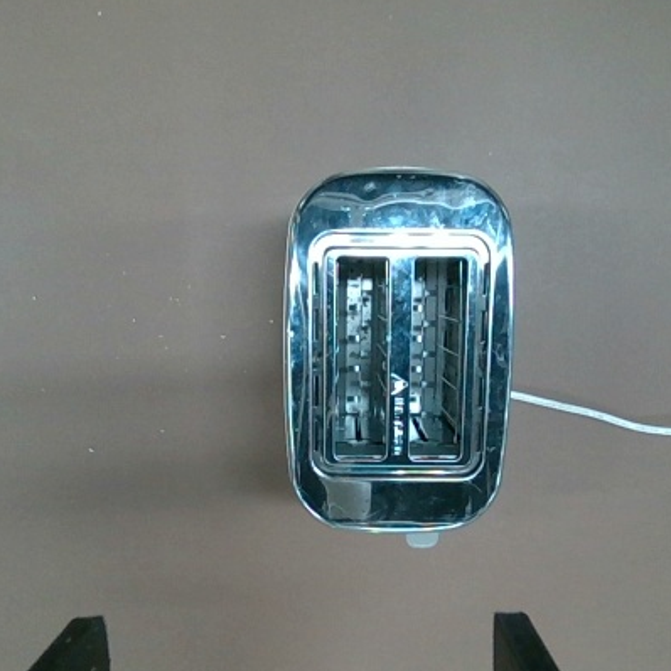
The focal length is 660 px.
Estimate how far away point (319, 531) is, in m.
0.648
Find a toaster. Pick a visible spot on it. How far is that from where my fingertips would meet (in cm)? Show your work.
Where the fingertips would meet: pixel (301, 626), depth ≈ 16.4 cm
Toaster: pixel (403, 373), depth ≈ 44.0 cm
Forward = object depth - fingertip depth = 44.0 - 16.4 = 27.6 cm
Right of the fingertips ≈ 5.0 cm
Down from the fingertips ≈ -7.0 cm
Total distance = √(forward² + right² + down²) = √(27.6² + 5.0² + (-7.0)²) = 28.9 cm
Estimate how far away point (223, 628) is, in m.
0.665
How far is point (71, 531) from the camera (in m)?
0.649
